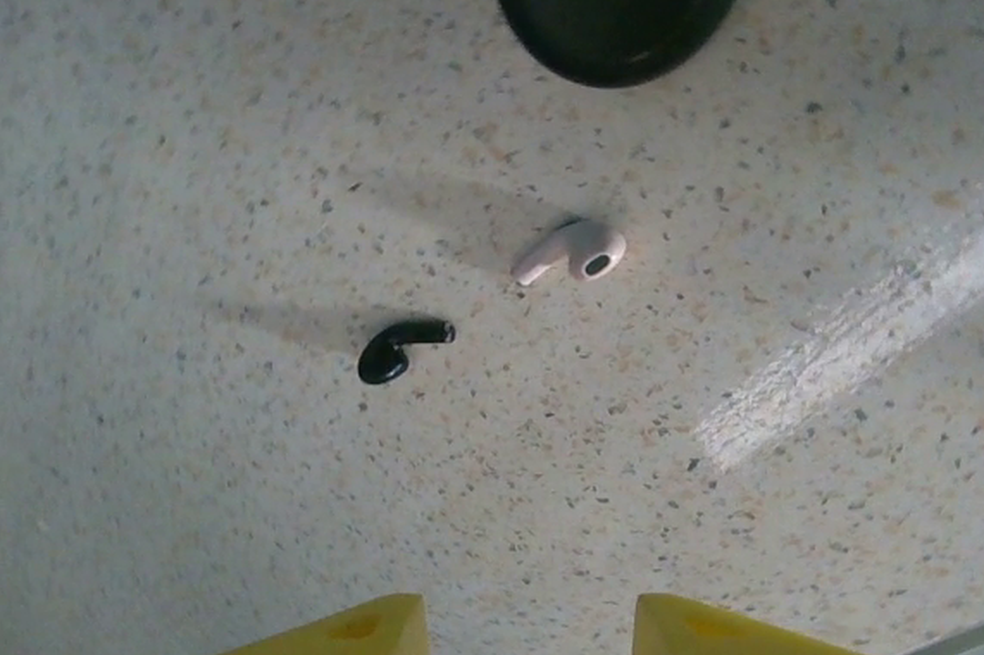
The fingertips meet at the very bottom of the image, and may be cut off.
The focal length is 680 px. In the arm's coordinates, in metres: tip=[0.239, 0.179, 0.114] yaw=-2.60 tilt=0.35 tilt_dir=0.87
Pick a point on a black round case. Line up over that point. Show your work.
Black round case: at (617, 0)
Where the gripper would land: (657, 304)
Offset right in the image: about -0.011 m
Offset up in the image: about 0.072 m
Image right, in the arm's axes = (cos(yaw), sin(yaw)) = (cos(-2.60), sin(-2.60)) = (-0.857, -0.516)
Image up, in the arm's axes = (-sin(yaw), cos(yaw)) = (0.516, -0.857)
Move = offset right * image right + offset up * image up = -0.011 * (-0.857, -0.516) + 0.072 * (0.516, -0.857) = (0.047, -0.056) m
New position = tip + move = (0.239, 0.179) + (0.047, -0.056) = (0.286, 0.123) m
Distance to move = sqrt(0.047^2 + (-0.056)^2) = 0.073 m
Already lined up (within 0.02 m)? 0.073 >= 0.02, so no
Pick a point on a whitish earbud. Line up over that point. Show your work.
Whitish earbud: at (574, 250)
Where the gripper would land: (657, 304)
Offset right in the image: about -0.020 m
Offset up in the image: about 0.018 m
Image right, in the arm's axes = (cos(yaw), sin(yaw)) = (cos(-2.60), sin(-2.60)) = (-0.857, -0.516)
Image up, in the arm's axes = (-sin(yaw), cos(yaw)) = (0.516, -0.857)
Move = offset right * image right + offset up * image up = -0.020 * (-0.857, -0.516) + 0.018 * (0.516, -0.857) = (0.026, -0.005) m
New position = tip + move = (0.239, 0.179) + (0.026, -0.005) = (0.265, 0.174) m
Distance to move = sqrt(0.026^2 + (-0.005)^2) = 0.026 m
Already lined up (within 0.02 m)? 0.026 >= 0.02, so no
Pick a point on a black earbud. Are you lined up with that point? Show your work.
Black earbud: at (398, 347)
Where the gripper would land: (657, 304)
Offset right in the image: about -0.076 m
Offset up in the image: about -0.023 m
Image right, in the arm's axes = (cos(yaw), sin(yaw)) = (cos(-2.60), sin(-2.60)) = (-0.857, -0.516)
Image up, in the arm's axes = (-sin(yaw), cos(yaw)) = (0.516, -0.857)
Move = offset right * image right + offset up * image up = -0.076 * (-0.857, -0.516) + (-0.023) * (0.516, -0.857) = (0.053, 0.059) m
New position = tip + move = (0.239, 0.179) + (0.053, 0.059) = (0.292, 0.238) m
Distance to move = sqrt(0.053^2 + 0.059^2) = 0.079 m
Lined up (within 0.02 m)? 0.079 >= 0.02, so no
